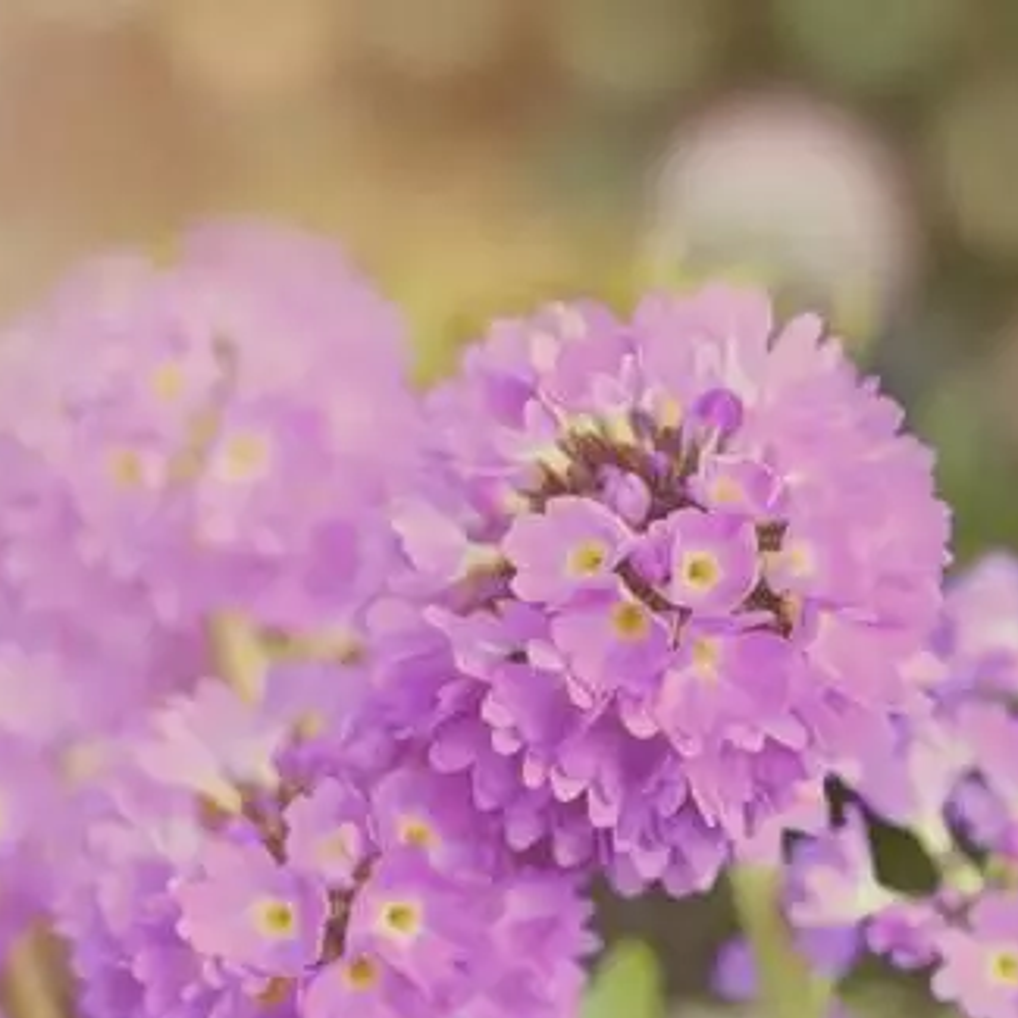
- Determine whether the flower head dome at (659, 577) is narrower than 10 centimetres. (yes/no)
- yes
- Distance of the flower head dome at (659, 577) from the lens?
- 44.9 centimetres
